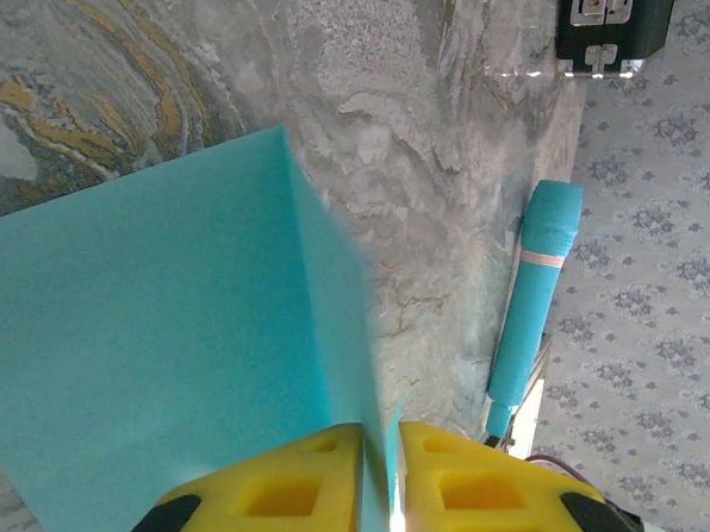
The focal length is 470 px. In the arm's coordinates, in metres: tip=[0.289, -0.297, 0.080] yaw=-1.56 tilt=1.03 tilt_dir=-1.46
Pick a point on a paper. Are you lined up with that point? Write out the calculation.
Paper: pixel (164, 331)
Spot straight below the gripper: (181, 362)
Offset right in the image ~ -0.002 m
Offset up in the image ~ 0.011 m
Image right, in the arm's axes = (cos(yaw), sin(yaw)) = (cos(-1.56), sin(-1.56)) = (0.011, -1.000)
Image up, in the arm's axes = (-sin(yaw), cos(yaw)) = (1.000, 0.011)
Move = offset right * image right + offset up * image up = -0.002 * (0.011, -1.000) + 0.011 * (1.000, 0.011) = (0.011, 0.002) m
Target = tip + move = (0.289, -0.297) + (0.011, 0.002) = (0.300, -0.295) m
Distance to move = sqrt(0.011**2 + 0.002**2) = 0.011 m
Lined up (within 0.02 m)? 0.011 < 0.02, so yes
